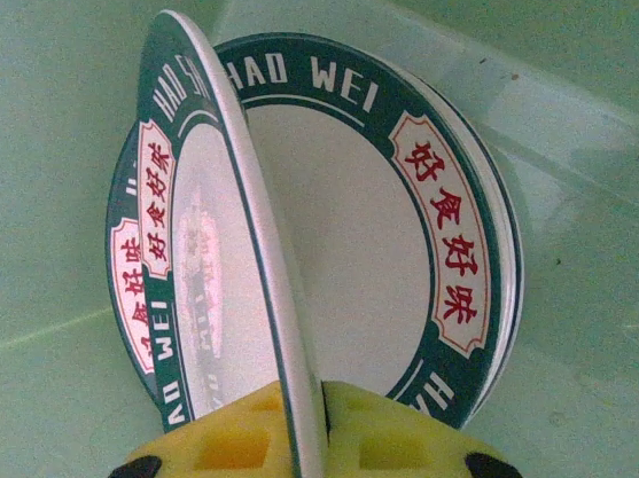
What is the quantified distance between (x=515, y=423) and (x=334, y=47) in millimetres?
155

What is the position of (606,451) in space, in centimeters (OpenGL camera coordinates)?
(10.2, -7.5, -16.2)

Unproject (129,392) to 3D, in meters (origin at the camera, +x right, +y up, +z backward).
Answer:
(-0.090, -0.072, -0.209)

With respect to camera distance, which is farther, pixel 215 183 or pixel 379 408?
pixel 215 183

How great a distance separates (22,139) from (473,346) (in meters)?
0.200

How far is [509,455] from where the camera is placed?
17.9 centimetres

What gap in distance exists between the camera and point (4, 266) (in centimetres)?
20.0

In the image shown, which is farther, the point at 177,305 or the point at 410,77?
the point at 177,305

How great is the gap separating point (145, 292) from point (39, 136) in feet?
0.276

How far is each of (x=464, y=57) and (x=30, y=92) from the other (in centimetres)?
17.9

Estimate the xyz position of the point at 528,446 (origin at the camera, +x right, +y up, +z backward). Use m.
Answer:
(0.080, -0.080, -0.175)

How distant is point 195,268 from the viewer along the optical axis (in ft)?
0.604

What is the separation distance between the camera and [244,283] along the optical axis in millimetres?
158

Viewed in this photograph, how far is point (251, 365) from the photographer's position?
0.164 m

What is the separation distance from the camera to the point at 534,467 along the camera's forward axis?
17.5 cm

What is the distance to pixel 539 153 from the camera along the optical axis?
0.162 metres

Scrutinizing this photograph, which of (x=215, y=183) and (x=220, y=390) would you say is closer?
(x=215, y=183)

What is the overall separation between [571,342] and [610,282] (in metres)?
0.025

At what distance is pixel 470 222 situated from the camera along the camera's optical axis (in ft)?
0.452

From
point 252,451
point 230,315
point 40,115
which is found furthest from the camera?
point 40,115

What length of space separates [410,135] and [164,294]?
0.427 ft

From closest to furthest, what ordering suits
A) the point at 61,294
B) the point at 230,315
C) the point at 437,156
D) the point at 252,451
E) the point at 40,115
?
the point at 252,451, the point at 437,156, the point at 230,315, the point at 40,115, the point at 61,294

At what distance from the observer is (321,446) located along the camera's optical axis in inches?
2.44
